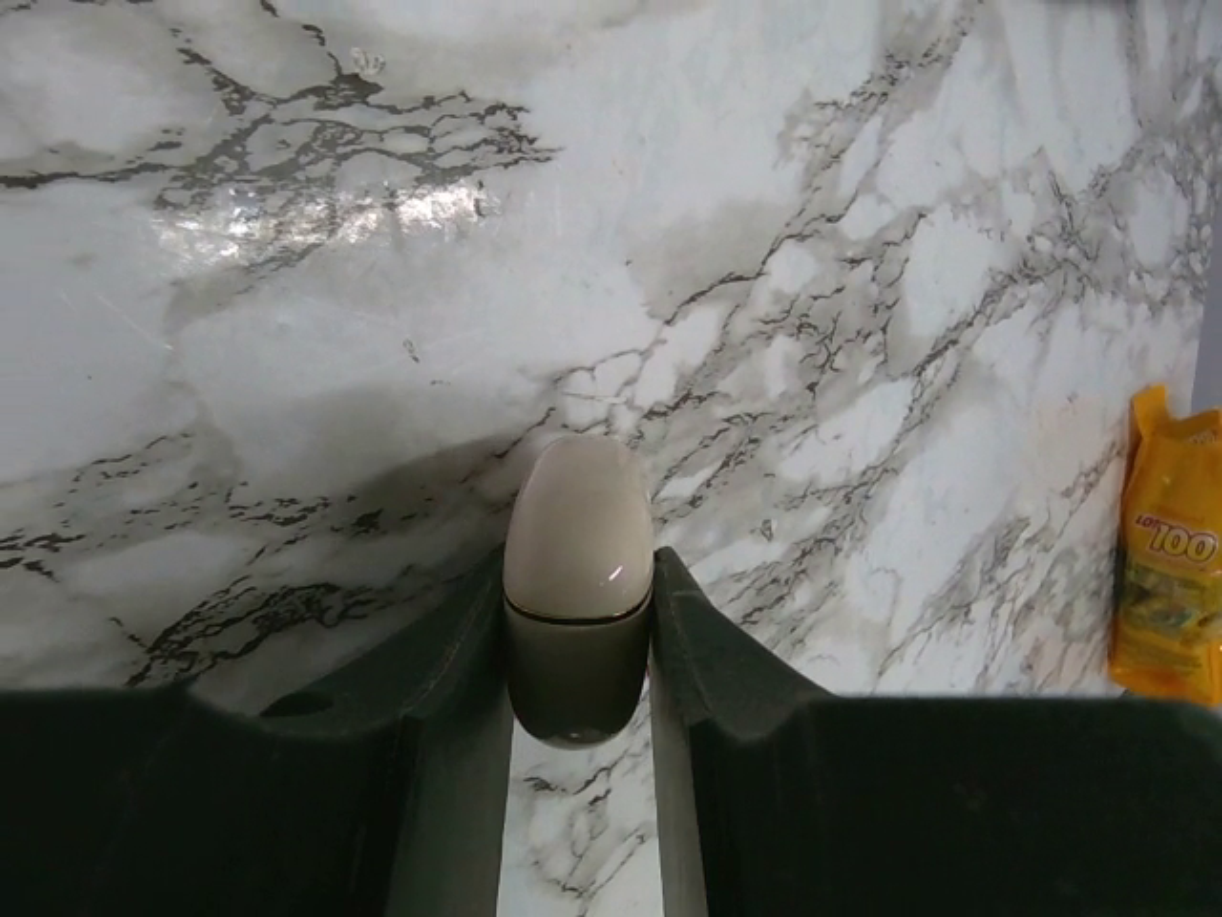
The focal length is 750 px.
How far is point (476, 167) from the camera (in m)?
0.14
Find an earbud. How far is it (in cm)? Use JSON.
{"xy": [579, 549], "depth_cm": 11.8}
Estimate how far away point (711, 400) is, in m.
0.19
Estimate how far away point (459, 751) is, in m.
0.09
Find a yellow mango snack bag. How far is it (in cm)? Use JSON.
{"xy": [1169, 612], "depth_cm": 44.7}
